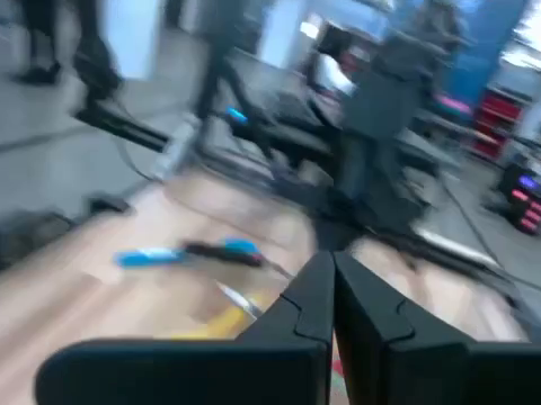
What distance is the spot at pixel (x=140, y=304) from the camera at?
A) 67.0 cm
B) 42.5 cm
B) 42.5 cm

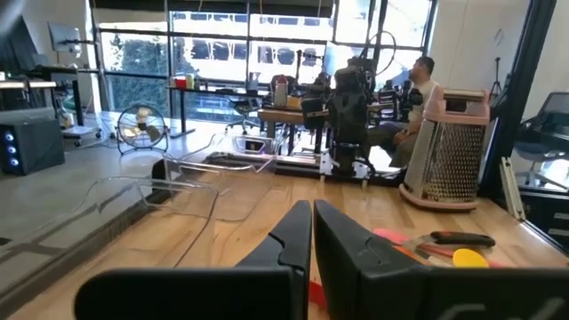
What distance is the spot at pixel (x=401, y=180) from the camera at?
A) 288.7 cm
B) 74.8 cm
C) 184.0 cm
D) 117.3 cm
B) 74.8 cm

